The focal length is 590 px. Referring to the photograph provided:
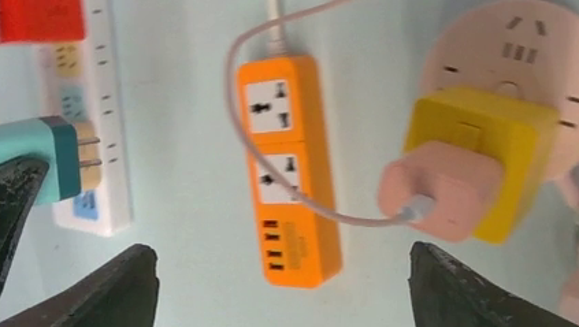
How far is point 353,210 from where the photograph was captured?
41.2cm

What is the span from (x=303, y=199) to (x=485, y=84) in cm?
13.8

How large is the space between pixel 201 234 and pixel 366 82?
19.9 cm

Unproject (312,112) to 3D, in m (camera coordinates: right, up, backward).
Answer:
(0.015, 0.033, -0.397)

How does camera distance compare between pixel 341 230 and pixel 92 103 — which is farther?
pixel 92 103

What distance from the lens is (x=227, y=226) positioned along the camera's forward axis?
0.479m

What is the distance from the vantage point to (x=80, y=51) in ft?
1.614

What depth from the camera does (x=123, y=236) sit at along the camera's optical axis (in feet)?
1.808

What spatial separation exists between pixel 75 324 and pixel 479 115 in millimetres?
217

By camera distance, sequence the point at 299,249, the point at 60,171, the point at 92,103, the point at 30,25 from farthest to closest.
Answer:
the point at 92,103 → the point at 30,25 → the point at 299,249 → the point at 60,171

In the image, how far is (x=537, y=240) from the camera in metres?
0.348

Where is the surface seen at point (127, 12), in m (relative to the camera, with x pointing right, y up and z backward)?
(-0.135, 0.125, -0.495)

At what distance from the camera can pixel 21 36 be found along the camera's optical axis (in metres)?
0.440

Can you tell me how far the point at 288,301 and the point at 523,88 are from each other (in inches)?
9.59

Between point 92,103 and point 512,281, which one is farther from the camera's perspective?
point 92,103

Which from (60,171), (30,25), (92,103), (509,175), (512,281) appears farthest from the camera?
(92,103)

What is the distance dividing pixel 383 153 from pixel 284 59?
0.296 feet

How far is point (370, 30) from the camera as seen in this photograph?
382 mm

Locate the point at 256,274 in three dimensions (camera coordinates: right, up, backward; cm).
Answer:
(-2.7, -8.9, -47.1)

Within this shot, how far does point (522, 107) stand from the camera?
0.288m

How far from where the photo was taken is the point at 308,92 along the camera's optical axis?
0.395m

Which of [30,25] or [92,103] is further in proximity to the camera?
[92,103]

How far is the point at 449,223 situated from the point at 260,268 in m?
0.252
